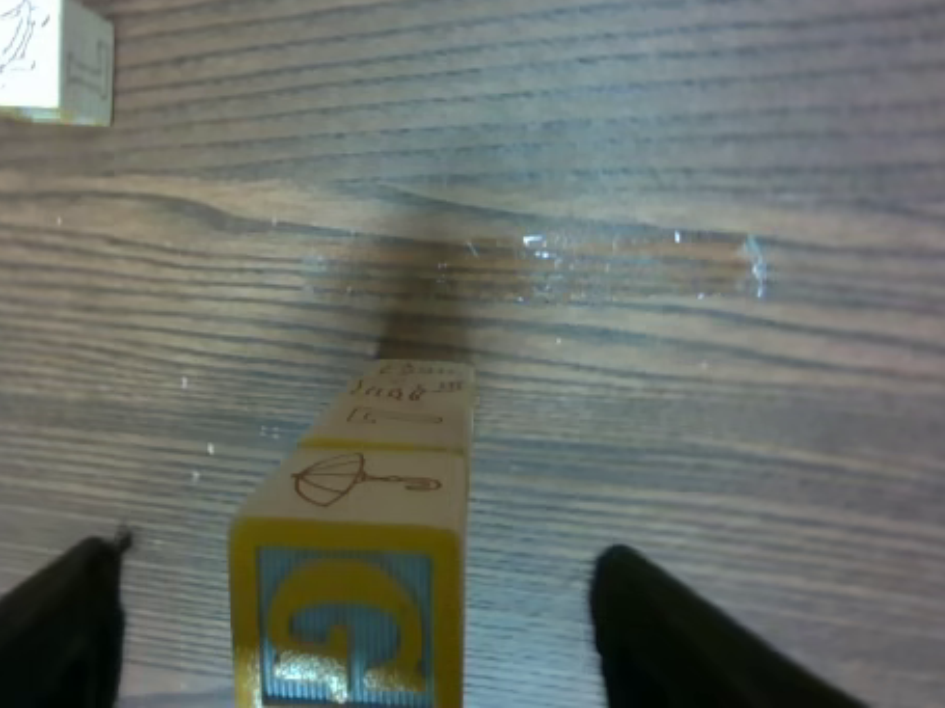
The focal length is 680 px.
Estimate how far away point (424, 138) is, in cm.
19.5
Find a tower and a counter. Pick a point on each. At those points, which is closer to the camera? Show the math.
Tower: pixel (347, 542), depth ~ 8.0 cm
Counter: pixel (692, 148), depth ~ 18.5 cm
Compare the depths: 8.0 < 18.5
Closer: tower
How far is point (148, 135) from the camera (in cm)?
20.7
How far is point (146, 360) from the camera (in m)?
0.21
